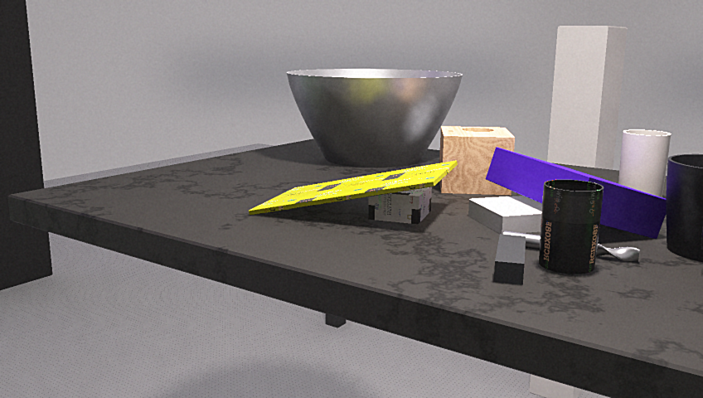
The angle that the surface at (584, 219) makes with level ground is 90 degrees.
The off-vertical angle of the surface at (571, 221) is 0 degrees.
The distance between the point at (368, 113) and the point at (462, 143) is 149 mm.
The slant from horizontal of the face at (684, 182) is 86 degrees.
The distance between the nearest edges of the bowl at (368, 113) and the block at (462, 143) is 49 mm.
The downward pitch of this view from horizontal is 13 degrees.
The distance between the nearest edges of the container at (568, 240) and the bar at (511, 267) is 11 mm.
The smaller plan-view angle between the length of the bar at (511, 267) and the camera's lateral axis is 75 degrees.
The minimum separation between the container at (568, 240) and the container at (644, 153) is 209 mm.
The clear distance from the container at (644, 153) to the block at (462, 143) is 110 mm.
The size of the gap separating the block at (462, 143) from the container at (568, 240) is 215 mm.
